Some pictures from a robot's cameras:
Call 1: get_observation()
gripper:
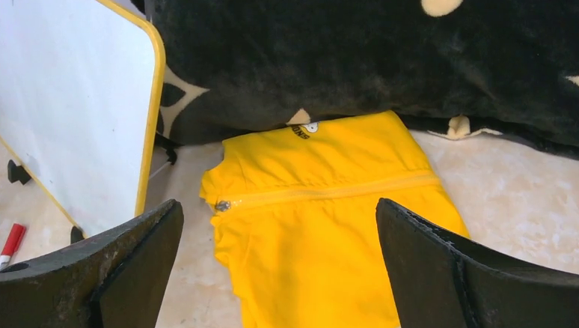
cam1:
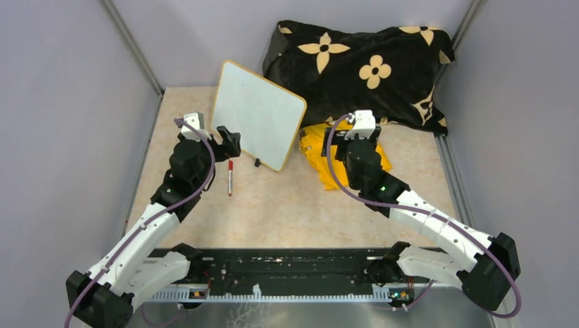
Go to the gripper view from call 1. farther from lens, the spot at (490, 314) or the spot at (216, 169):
spot at (216, 169)
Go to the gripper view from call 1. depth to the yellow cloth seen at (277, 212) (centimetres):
34.4
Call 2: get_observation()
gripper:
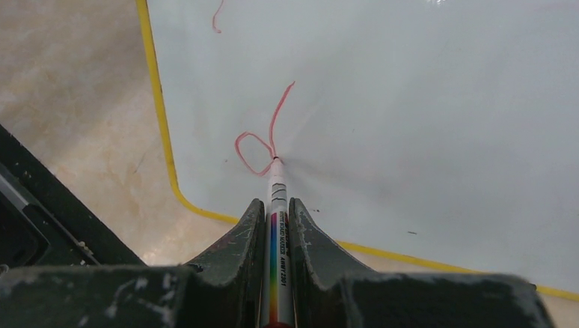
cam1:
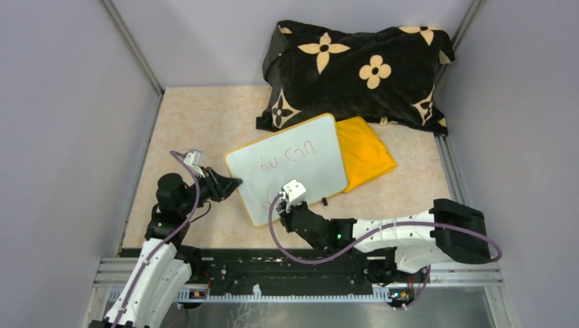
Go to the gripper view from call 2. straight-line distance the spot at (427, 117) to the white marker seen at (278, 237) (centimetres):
10.6
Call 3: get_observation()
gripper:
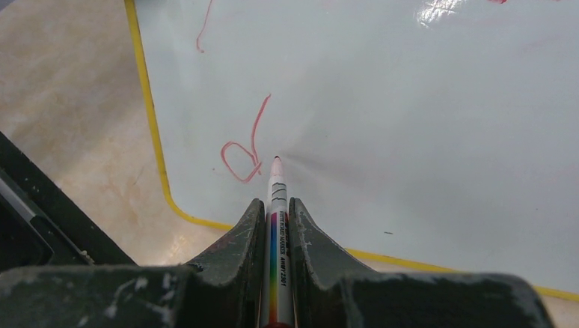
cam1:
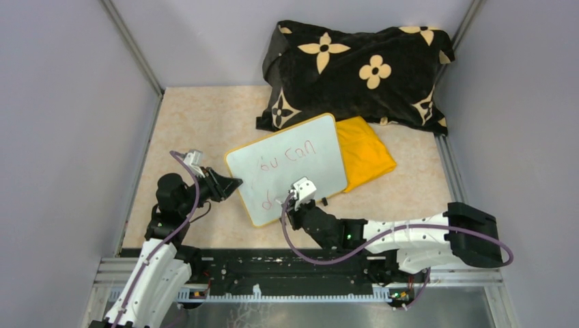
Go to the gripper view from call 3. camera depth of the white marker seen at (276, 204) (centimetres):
14.8
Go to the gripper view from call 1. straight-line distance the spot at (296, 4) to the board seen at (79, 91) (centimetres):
22.6
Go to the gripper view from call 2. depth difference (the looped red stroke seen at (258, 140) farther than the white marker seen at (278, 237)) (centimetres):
8.5
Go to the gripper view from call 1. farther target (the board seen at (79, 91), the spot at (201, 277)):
spot at (201, 277)
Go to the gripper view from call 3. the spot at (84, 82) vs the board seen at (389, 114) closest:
board seen at (389, 114)
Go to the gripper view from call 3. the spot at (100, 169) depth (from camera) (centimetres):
33.1
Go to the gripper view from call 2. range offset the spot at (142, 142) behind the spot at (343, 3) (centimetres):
16.0
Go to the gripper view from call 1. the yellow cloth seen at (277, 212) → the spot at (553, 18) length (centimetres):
33.6
